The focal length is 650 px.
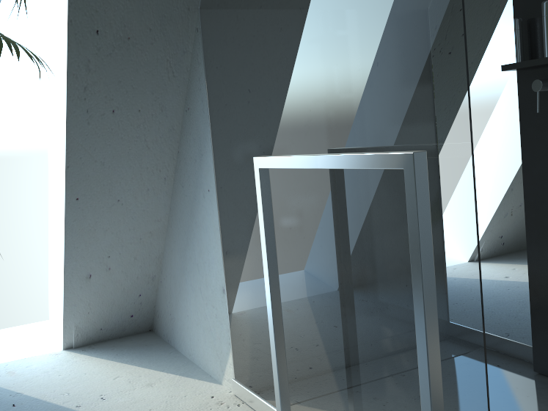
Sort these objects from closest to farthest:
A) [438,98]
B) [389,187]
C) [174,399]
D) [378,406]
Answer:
[438,98], [389,187], [378,406], [174,399]

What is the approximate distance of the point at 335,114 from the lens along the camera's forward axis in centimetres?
155

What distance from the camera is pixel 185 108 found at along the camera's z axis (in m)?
2.44

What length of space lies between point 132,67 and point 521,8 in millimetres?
1329

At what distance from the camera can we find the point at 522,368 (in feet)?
7.90

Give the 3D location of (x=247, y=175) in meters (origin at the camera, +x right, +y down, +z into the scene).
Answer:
(-0.08, -0.09, 2.02)

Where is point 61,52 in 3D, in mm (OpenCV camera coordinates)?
(-719, -519, 2172)

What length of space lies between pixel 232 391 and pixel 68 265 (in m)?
0.90

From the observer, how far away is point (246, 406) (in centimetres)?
224

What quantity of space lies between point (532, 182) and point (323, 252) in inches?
37.8

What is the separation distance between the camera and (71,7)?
6.58 feet

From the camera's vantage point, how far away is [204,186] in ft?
7.75

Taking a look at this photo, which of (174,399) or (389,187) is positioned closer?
(389,187)

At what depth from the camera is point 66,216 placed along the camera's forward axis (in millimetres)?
2537

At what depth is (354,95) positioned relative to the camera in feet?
4.82

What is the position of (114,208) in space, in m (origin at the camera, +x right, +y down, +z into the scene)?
(-0.65, 0.01, 2.62)

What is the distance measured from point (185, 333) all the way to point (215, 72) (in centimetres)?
119

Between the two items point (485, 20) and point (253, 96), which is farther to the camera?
point (485, 20)

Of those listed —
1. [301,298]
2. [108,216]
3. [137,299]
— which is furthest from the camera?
[137,299]

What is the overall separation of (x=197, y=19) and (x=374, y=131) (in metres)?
1.05

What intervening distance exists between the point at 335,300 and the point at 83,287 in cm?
154

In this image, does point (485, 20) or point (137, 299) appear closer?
point (485, 20)

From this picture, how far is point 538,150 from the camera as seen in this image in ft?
7.24
